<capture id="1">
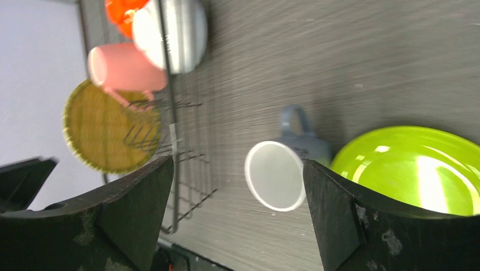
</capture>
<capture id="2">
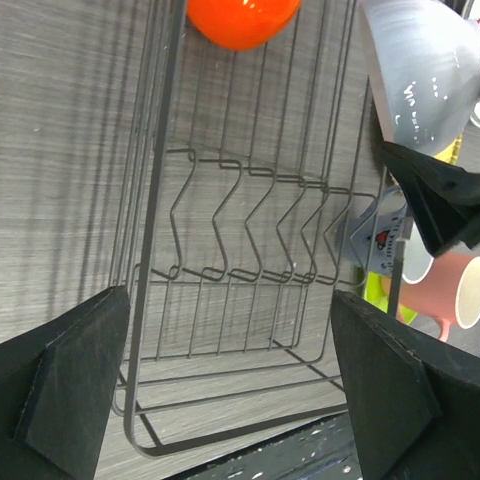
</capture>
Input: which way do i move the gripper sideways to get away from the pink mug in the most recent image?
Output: left
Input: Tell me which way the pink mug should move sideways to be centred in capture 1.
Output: right
